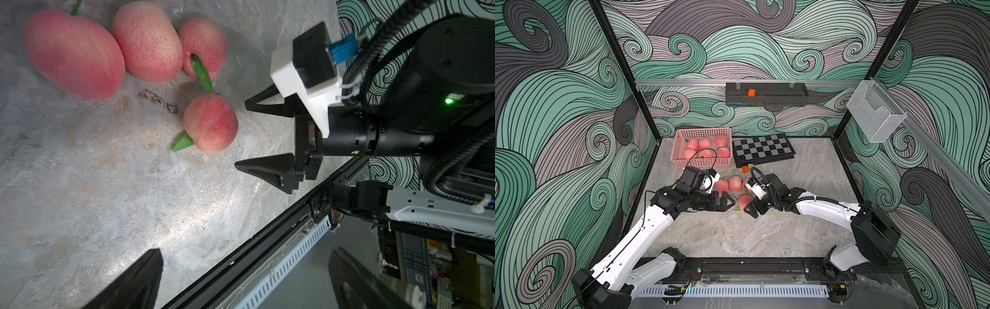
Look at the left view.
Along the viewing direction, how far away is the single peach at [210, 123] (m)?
Approx. 0.234 m.
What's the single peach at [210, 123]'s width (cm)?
Approx. 7.0 cm.
